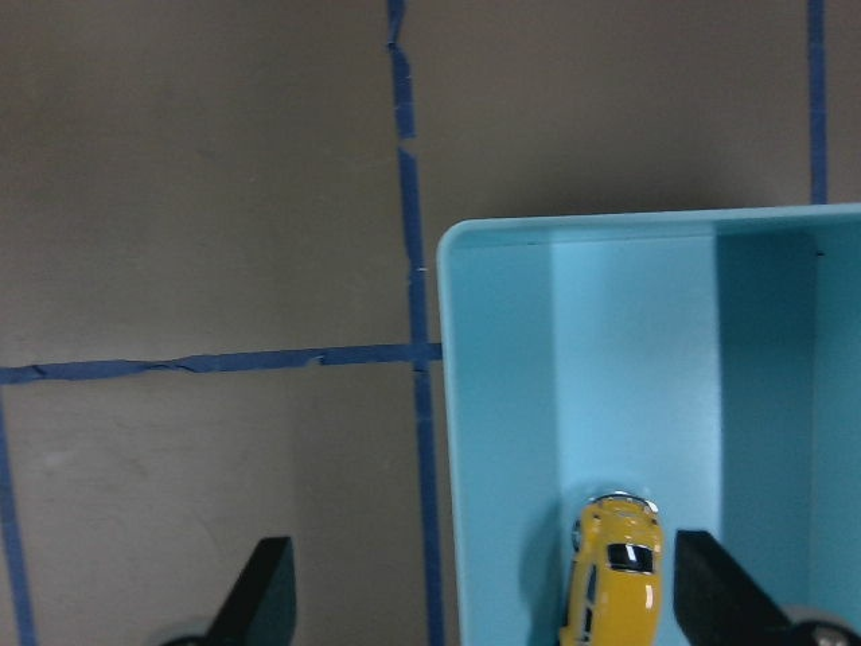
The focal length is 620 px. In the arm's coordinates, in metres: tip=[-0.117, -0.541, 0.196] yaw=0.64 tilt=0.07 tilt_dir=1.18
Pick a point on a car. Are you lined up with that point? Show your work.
Car: at (616, 537)
Going straight down, the gripper lands at: (433, 405)
Gap right in the image ≈ 0.098 m
Gap up in the image ≈ -0.072 m
Image right, in the arm's axes = (cos(yaw), sin(yaw)) = (cos(0.64), sin(0.64)) = (0.802, 0.597)
Image up, in the arm's axes = (-sin(yaw), cos(yaw)) = (-0.597, 0.802)
Move = gap right · image right + gap up · image up = 0.098 · (0.802, 0.597) + (-0.072) · (-0.597, 0.802) = (0.122, 0.001) m
New position = tip + move = (-0.117, -0.541) + (0.122, 0.001) = (0.005, -0.540) m
Distance to move = √(0.122² + 0.001²) = 0.122 m
Lined up (within 0.02 m)? 0.122 ≥ 0.02, so no
